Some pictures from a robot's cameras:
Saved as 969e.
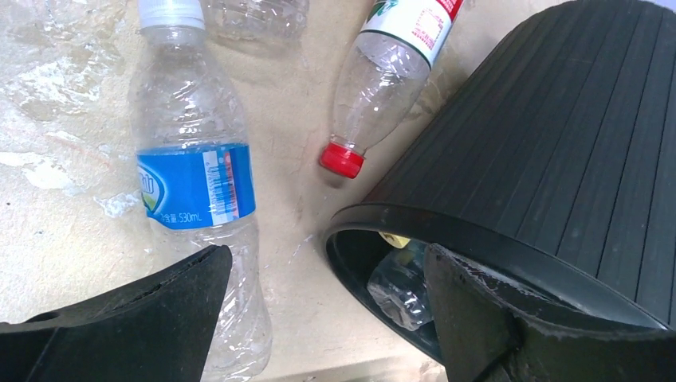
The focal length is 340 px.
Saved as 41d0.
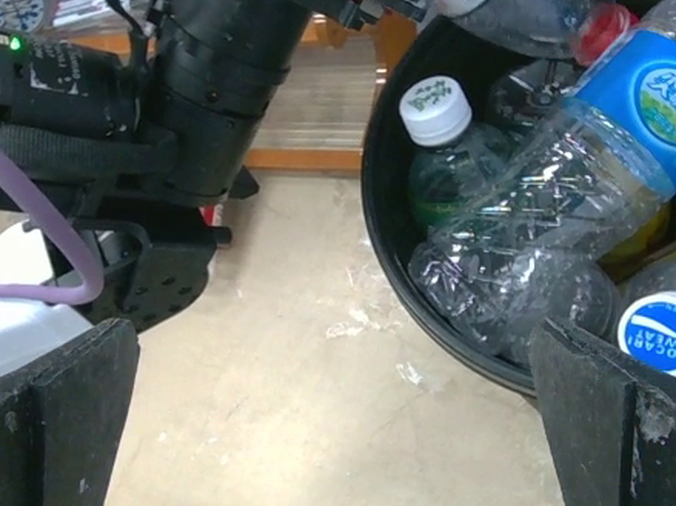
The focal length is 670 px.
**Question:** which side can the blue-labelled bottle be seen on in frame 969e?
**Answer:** left

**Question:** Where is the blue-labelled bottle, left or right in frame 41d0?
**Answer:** right

